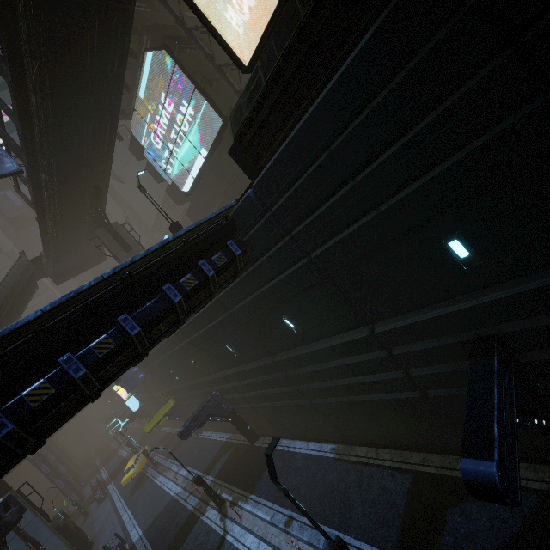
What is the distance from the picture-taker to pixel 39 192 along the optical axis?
19.6 meters

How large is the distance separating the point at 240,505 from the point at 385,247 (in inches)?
682

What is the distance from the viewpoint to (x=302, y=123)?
6.54m

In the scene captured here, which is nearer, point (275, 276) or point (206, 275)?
point (206, 275)

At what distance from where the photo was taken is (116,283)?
7508mm

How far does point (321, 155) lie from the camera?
6.93 meters

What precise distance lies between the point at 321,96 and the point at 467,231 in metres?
4.39

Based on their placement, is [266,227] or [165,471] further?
[165,471]

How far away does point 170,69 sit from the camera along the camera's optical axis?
19922 mm

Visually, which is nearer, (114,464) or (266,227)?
(266,227)

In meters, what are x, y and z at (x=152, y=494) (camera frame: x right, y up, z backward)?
(-11.37, -20.39, -25.53)

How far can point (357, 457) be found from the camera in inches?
511

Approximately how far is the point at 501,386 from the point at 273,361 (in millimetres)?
9346

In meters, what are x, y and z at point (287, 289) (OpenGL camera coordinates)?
(0.45, -0.52, -10.01)

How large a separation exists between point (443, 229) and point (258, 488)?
56.8 feet

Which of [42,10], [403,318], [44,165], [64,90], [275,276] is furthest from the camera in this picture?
[44,165]

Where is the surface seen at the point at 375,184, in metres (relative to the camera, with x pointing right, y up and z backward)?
(2.33, 2.11, -6.40)

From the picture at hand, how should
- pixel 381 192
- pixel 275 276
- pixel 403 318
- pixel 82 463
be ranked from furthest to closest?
1. pixel 82 463
2. pixel 275 276
3. pixel 403 318
4. pixel 381 192

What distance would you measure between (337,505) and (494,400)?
32.1ft

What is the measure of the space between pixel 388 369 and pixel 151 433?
48288mm

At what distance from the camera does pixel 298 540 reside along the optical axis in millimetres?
11672

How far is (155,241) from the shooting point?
154 feet

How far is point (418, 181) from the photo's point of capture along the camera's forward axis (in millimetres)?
5941
